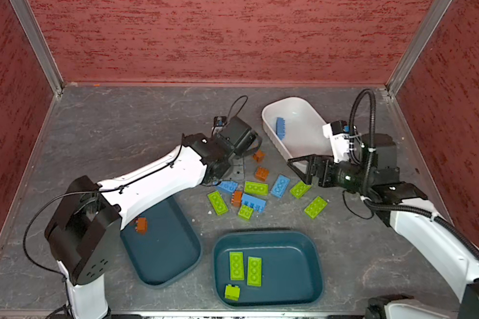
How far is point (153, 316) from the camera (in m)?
0.783
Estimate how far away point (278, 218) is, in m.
0.932
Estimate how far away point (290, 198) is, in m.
0.966
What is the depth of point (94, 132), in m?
1.114
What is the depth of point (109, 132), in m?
1.116
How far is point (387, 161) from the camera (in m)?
0.662
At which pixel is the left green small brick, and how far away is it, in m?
(231, 292), 0.787 m
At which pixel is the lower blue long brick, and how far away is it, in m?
(256, 204), 0.930 m
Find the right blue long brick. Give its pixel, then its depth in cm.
(282, 182), 99.7 cm
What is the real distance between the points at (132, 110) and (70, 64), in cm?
27.8
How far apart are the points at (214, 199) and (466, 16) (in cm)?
84.2
